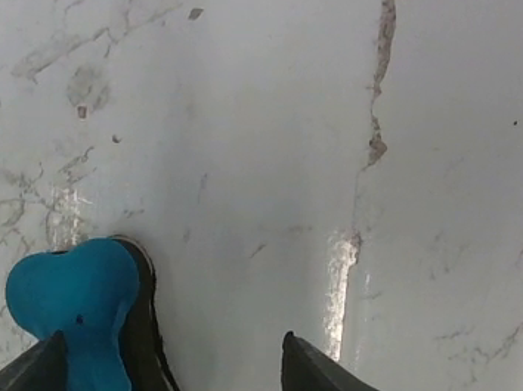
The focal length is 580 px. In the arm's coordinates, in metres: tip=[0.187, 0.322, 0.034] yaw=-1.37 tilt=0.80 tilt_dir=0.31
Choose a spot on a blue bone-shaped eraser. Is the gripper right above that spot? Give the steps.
Blue bone-shaped eraser: at (98, 374)
Spot straight below the gripper: (182, 334)
Gap right in the image ≈ -0.020 m
Gap up in the image ≈ -0.006 m
Image right, in the arm's axes = (cos(yaw), sin(yaw)) = (cos(-1.37), sin(-1.37)) = (0.199, -0.980)
Image up, in the arm's axes = (-sin(yaw), cos(yaw)) = (0.980, 0.199)
Move = gap right * image right + gap up * image up = -0.020 * (0.199, -0.980) + (-0.006) * (0.980, 0.199) = (-0.010, 0.018) m
Goal = tip + move = (0.187, 0.322) + (-0.010, 0.018) = (0.177, 0.340) m
Length of the move = sqrt((-0.010)^2 + 0.018^2) = 0.021 m
Lined up (within 0.02 m)? 0.021 >= 0.02, so no
